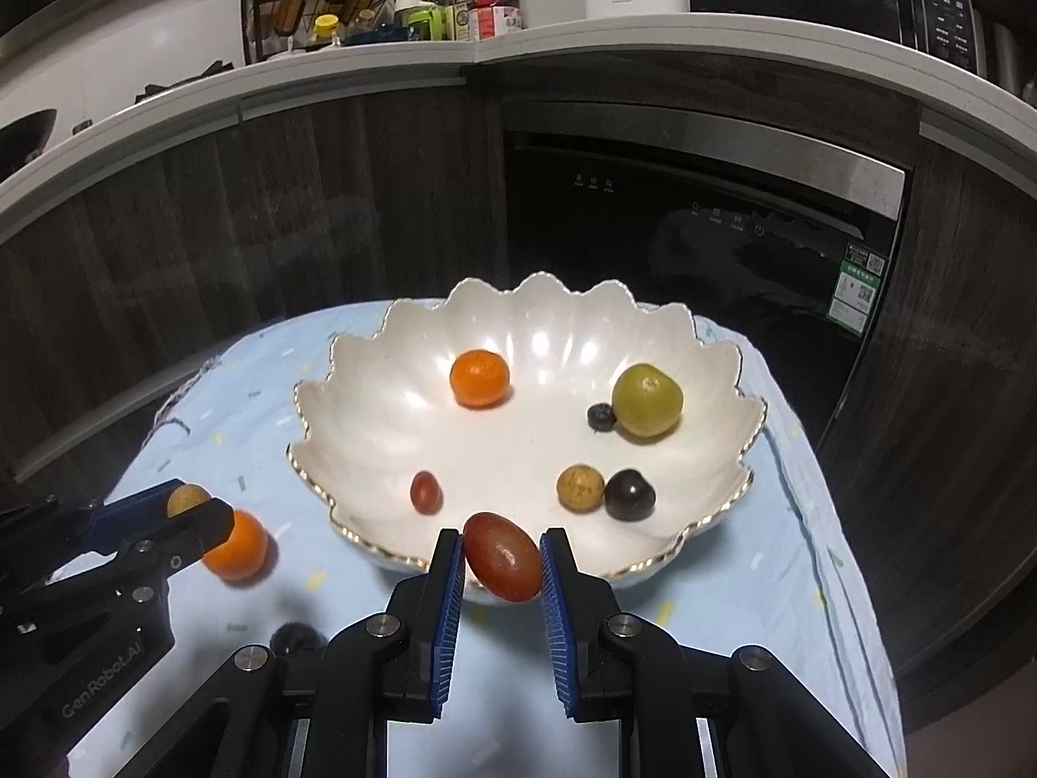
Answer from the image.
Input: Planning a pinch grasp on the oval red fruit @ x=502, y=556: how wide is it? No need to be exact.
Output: Close to 17 millimeters.
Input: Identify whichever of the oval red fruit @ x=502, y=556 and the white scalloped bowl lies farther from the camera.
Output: The white scalloped bowl is more distant.
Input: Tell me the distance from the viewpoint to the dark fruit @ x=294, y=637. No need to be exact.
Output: Somewhere near 183 millimeters.
